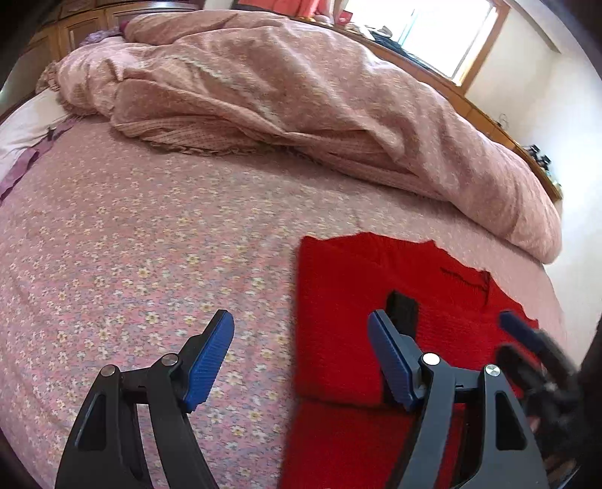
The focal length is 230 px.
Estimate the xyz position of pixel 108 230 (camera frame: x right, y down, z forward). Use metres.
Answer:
(-0.197, -0.023, 0.176)

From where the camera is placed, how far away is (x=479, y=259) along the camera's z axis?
335 mm

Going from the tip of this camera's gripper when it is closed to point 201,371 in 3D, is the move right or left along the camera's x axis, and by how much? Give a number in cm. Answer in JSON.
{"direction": "left", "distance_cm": 3.6}

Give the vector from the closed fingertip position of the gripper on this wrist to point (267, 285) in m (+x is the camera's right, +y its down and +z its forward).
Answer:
(-0.030, -0.006, 0.070)

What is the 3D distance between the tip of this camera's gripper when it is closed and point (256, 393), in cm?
7.7

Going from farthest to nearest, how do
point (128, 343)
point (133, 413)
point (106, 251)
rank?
point (106, 251) > point (128, 343) > point (133, 413)

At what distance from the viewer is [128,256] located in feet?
0.56

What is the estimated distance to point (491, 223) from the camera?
379 millimetres

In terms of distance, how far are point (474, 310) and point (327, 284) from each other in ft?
0.76

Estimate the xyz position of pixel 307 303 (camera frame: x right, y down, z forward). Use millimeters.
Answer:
(5, 42, 189)

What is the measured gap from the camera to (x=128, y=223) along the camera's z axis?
0.19 metres

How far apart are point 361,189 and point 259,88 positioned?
203 millimetres

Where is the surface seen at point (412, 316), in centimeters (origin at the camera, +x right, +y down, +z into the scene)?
(10.3, 5.9, 19.2)

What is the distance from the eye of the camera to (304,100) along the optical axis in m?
0.24

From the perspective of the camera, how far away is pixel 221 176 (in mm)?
260

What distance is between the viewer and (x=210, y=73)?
0.23 metres

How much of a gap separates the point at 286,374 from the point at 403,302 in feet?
0.40

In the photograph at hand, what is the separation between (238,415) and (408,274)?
0.731 ft

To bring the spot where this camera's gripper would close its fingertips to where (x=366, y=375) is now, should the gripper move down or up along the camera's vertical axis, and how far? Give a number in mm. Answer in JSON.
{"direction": "down", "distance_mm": 59}

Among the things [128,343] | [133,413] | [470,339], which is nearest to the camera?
[133,413]

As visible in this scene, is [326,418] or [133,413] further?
[326,418]

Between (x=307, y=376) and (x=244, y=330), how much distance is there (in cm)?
6.0

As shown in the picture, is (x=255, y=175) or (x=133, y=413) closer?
(x=133, y=413)

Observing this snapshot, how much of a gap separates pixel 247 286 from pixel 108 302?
128mm

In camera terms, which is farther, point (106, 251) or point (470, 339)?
point (470, 339)

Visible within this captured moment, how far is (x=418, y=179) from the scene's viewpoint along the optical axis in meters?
0.32

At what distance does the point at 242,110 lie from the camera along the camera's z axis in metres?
0.25
